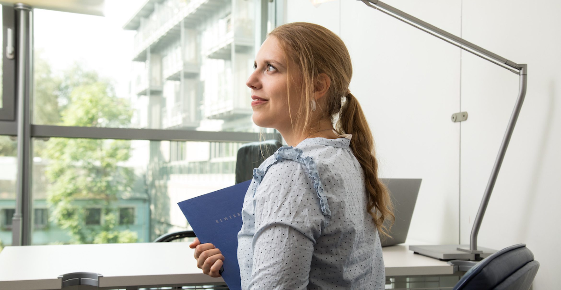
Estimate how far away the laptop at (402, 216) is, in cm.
182.6
